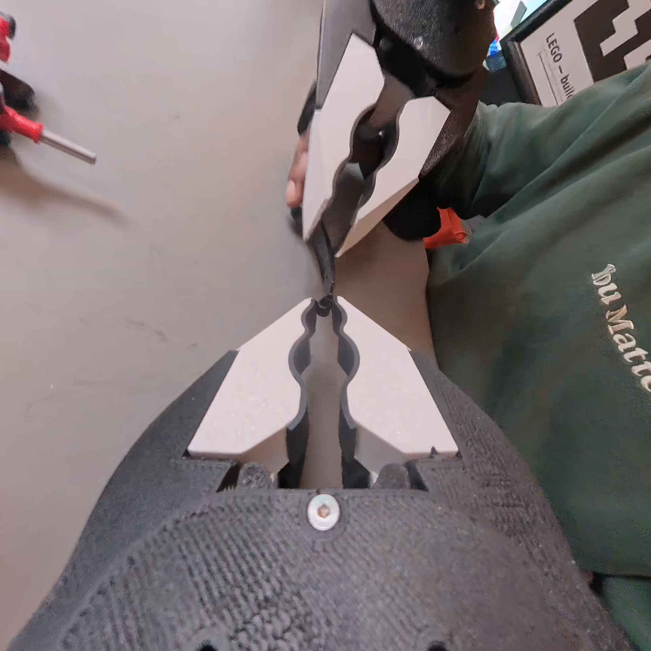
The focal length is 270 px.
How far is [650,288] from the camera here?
0.699ft

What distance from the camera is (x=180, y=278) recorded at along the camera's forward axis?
13.7cm

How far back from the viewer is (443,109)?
154 millimetres

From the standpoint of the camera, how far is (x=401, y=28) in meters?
0.14

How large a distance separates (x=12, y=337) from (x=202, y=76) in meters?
0.19

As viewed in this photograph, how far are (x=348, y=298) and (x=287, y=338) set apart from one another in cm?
13.2

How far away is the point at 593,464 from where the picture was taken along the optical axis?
228 mm

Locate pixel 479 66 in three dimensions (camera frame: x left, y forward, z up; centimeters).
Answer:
(-8.5, 15.1, 14.3)

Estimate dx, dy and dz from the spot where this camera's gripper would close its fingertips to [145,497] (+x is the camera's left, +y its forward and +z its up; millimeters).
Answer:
(37, -97, -49)

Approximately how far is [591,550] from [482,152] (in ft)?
1.39

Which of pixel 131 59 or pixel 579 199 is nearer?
pixel 131 59

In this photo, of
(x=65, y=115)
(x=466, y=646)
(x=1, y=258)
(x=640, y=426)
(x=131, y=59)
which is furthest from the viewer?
(x=640, y=426)

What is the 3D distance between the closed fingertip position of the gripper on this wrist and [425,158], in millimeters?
99

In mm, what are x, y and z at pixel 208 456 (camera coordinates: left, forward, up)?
(27, 64, -30)

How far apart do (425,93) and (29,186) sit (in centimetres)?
19.3

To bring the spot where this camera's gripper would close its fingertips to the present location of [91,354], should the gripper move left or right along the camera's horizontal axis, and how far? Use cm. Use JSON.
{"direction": "left", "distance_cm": 9.1}

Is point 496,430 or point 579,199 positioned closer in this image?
point 496,430

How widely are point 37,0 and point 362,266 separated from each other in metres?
0.23

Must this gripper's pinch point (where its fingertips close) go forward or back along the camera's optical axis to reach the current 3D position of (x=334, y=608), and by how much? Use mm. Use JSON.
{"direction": "back", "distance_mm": 113}

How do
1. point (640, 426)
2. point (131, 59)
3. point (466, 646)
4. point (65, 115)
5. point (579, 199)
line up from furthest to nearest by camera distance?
1. point (579, 199)
2. point (640, 426)
3. point (131, 59)
4. point (65, 115)
5. point (466, 646)

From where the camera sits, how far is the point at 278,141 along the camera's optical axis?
0.714 feet

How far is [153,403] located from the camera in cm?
11.6

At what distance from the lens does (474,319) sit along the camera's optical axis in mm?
299

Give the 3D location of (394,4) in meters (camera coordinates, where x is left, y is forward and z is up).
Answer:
(-0.034, 0.135, 0.159)

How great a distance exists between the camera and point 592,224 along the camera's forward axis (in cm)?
24.8

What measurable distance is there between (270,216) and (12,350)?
0.480 ft

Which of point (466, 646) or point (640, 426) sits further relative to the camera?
point (640, 426)
